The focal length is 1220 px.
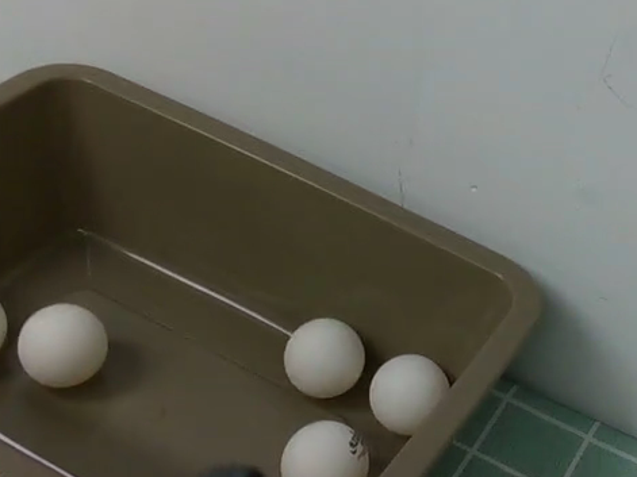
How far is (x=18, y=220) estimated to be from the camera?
0.686 metres

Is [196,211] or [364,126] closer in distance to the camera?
[364,126]

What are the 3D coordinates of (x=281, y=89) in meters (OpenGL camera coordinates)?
(-0.018, 0.075, -0.630)

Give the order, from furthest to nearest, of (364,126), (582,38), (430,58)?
(364,126)
(430,58)
(582,38)

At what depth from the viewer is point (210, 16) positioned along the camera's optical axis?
2.064 ft

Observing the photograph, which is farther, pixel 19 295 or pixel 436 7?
pixel 19 295

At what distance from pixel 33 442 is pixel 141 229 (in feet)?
0.472

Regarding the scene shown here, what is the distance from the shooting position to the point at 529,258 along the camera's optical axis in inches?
23.75

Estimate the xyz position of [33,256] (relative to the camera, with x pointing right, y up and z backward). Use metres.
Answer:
(-0.151, -0.009, -0.699)

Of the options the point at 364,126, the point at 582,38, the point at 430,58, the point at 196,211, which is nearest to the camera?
the point at 582,38

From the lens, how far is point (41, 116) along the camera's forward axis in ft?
2.227

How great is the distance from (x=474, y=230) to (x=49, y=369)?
0.701 feet

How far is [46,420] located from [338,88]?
0.210 m

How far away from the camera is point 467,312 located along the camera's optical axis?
601 millimetres

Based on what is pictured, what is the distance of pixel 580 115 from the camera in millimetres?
540

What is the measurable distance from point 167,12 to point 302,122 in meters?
0.087

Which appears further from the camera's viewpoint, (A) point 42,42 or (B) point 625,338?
(A) point 42,42

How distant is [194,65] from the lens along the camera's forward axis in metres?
0.655

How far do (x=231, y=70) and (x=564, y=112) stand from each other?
0.603 feet

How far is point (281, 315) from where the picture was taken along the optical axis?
2.193ft

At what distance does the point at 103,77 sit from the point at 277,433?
0.209 metres

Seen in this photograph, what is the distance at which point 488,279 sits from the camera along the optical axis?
58.2 centimetres

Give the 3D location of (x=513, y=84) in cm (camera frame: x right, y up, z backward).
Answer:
(8.8, 7.0, -55.1)
